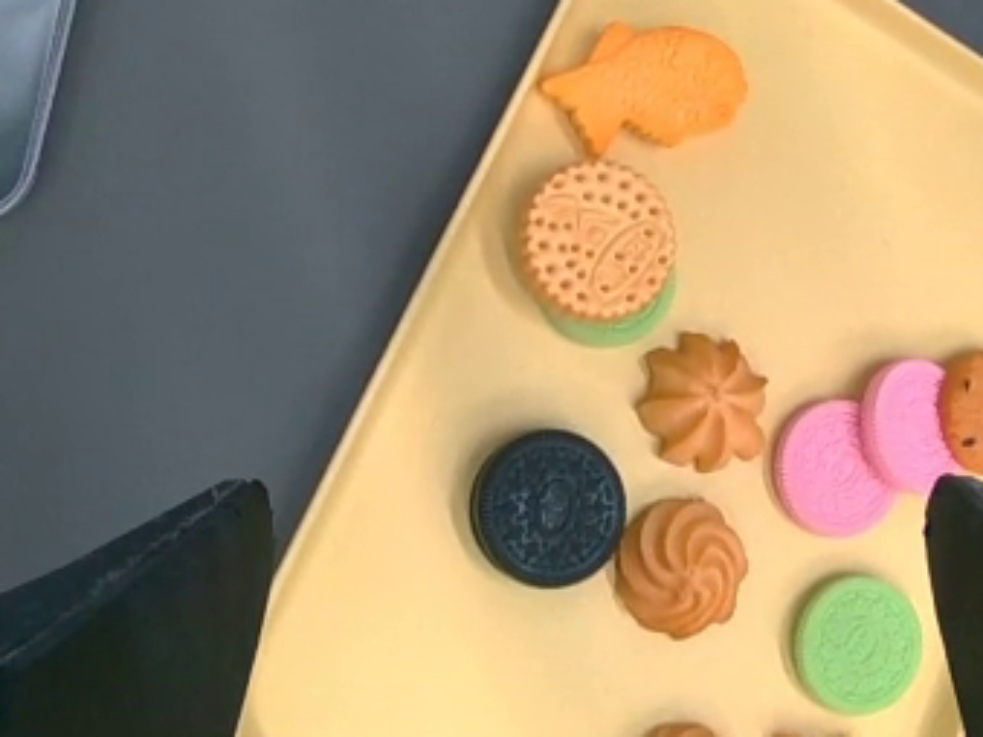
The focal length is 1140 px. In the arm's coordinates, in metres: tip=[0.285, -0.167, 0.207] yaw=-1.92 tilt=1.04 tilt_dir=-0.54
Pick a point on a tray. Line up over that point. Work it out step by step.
Tray: pixel (590, 665)
Going straight down, the gripper lands at: (401, 512)
Gap right in the picture ≈ 0.057 m
Gap up in the picture ≈ -0.046 m
Picture right, in the arm's axes = (cos(yaw), sin(yaw)) = (cos(-1.92), sin(-1.92)) = (-0.342, -0.940)
Picture up, in the arm's axes = (-sin(yaw), cos(yaw)) = (0.940, -0.342)
Move = gap right × picture right + gap up × picture up = 0.057 × (-0.342, -0.940) + (-0.046) × (0.940, -0.342) = (-0.063, -0.038) m
Goal = tip + move = (0.285, -0.167) + (-0.063, -0.038) = (0.222, -0.205) m
Length of the move = √((-0.063)² + (-0.038)²) = 0.074 m
Lined up already (within 0.02 m)? 0.074 ≥ 0.02, so no
